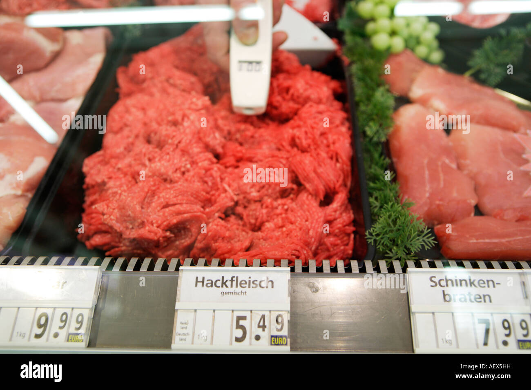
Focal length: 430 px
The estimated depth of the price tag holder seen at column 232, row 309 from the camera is 12.1 in.
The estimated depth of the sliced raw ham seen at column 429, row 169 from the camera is 17.4 in.
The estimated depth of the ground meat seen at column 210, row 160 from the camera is 16.4 in.
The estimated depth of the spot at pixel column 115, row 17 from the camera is 19.6 in.
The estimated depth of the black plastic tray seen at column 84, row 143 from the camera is 17.7 in.
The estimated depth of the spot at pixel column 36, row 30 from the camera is 19.2 in.
